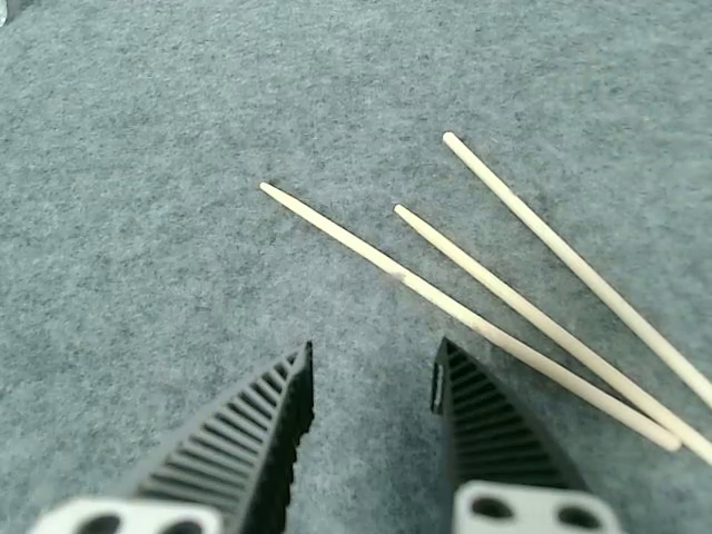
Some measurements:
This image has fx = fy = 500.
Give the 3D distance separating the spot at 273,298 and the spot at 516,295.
Around 9.9cm

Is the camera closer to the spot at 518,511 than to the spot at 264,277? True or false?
True

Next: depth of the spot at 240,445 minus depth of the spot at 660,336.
Around -9.1cm

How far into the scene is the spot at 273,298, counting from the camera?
Around 21.2cm

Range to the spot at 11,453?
Around 19.3cm

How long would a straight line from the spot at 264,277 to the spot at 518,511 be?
Around 16.2cm

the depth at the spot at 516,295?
Around 19.8cm

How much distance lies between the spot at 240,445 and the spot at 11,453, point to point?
Around 15.6cm

